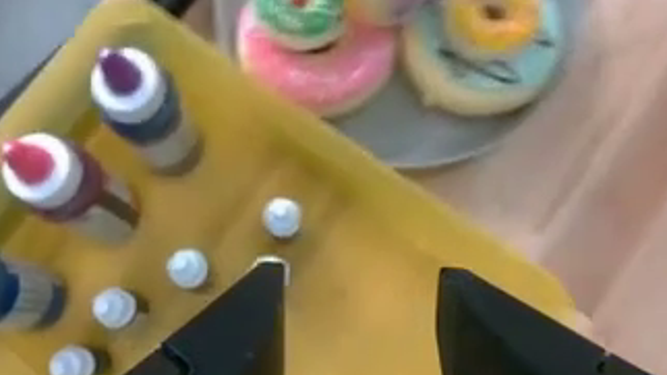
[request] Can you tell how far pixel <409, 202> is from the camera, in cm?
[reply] 30.4 cm
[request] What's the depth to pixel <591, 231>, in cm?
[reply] 35.3 cm
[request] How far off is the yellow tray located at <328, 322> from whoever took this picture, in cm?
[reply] 34.0 cm
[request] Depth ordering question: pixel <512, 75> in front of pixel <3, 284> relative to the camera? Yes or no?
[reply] No
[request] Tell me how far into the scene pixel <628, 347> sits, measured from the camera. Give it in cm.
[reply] 33.9 cm
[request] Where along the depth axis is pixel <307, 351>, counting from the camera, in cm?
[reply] 33.7 cm
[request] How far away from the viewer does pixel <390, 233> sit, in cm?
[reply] 35.0 cm
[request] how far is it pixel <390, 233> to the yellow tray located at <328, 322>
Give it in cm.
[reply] 5.6 cm
